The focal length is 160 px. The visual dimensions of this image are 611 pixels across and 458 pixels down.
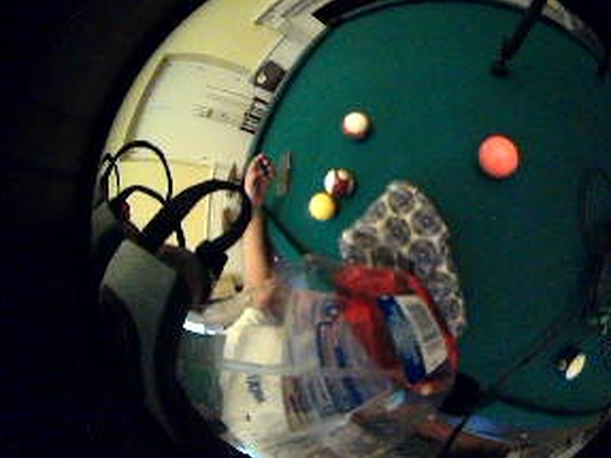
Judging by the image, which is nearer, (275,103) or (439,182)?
(439,182)

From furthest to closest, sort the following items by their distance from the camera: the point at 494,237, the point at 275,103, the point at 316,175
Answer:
the point at 275,103, the point at 316,175, the point at 494,237

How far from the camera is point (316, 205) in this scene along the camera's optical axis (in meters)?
0.341

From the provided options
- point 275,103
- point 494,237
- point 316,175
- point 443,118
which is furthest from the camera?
point 275,103

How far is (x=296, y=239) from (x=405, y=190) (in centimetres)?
35.3

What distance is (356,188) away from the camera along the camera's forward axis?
32.2cm

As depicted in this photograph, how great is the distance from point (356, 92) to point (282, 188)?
386 millimetres

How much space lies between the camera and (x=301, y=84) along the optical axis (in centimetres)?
62.4

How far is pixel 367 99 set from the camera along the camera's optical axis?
12.27 inches

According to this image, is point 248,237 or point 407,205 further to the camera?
point 248,237

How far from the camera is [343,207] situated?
1.139 feet

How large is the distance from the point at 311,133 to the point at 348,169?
0.767 feet

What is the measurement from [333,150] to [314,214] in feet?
0.609

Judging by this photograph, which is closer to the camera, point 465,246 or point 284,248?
point 465,246

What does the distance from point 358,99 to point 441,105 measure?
22.9 cm

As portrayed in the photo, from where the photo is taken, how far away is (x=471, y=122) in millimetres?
131

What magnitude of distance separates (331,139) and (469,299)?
18.52 inches

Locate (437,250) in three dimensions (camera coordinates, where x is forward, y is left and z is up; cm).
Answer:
(14.8, -15.3, -2.7)

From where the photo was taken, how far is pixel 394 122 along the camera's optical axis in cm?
25.2

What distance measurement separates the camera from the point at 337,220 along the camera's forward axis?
360 mm

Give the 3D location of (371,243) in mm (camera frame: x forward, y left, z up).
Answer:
(187, -80, -19)

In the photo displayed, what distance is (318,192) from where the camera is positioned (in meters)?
0.419

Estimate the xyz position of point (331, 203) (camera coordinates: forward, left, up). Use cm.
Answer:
(33.6, -5.3, 5.4)
